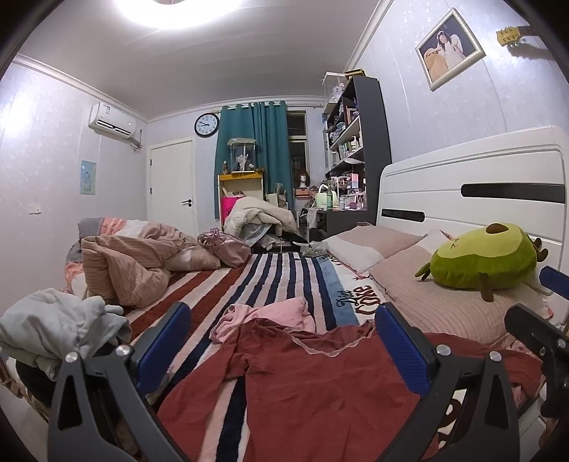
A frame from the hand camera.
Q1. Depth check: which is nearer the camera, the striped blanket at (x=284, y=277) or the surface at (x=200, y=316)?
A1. Of the surface at (x=200, y=316) and the striped blanket at (x=284, y=277), the one nearer the lens is the surface at (x=200, y=316).

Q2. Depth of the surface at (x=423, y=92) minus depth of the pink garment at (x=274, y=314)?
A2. The depth of the surface at (x=423, y=92) minus the depth of the pink garment at (x=274, y=314) comes out to 371 mm.

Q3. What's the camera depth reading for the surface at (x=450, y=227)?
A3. The camera is separated from the surface at (x=450, y=227) by 797 mm.

